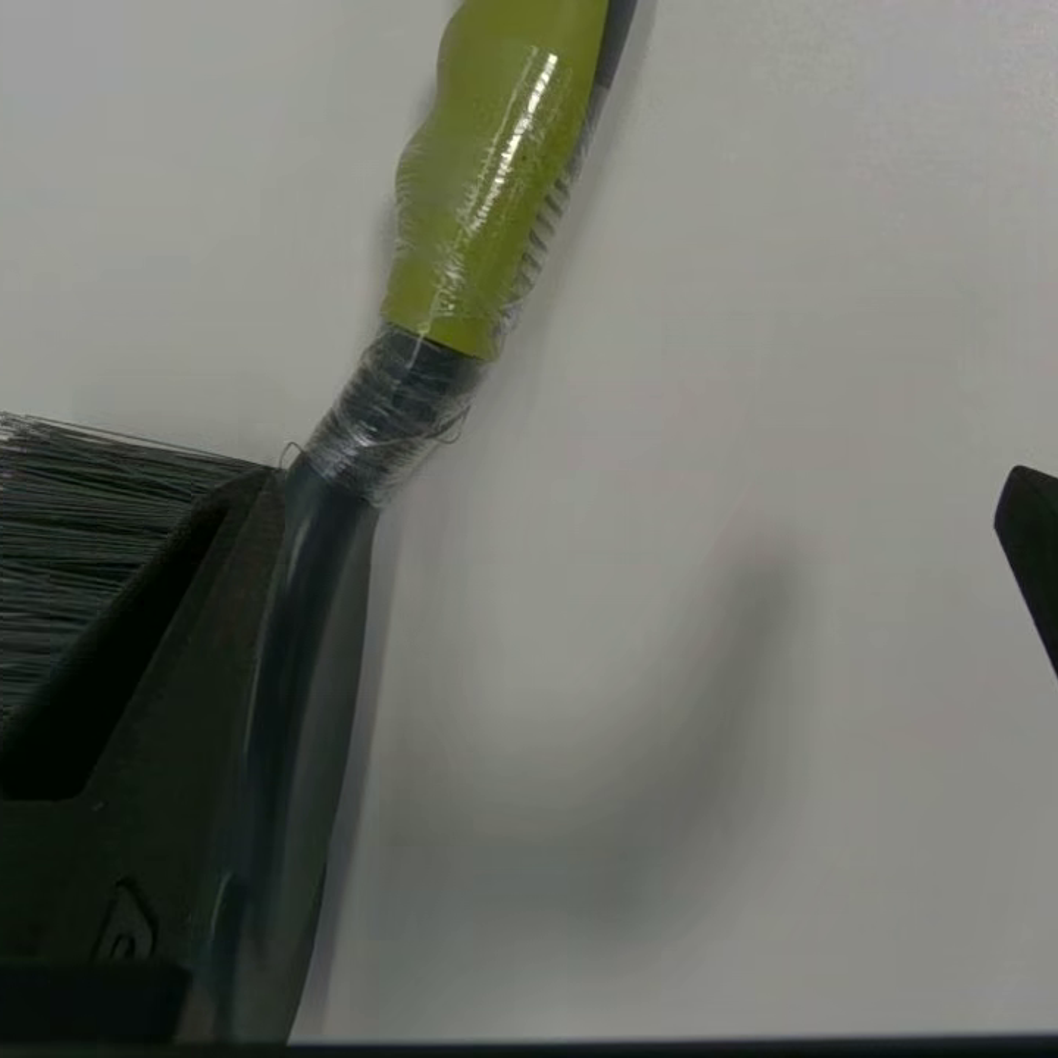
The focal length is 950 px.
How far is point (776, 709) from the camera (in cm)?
19.8
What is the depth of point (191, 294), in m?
0.196
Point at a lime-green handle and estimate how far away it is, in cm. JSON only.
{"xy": [485, 166], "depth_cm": 15.2}
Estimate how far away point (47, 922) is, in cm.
6.3
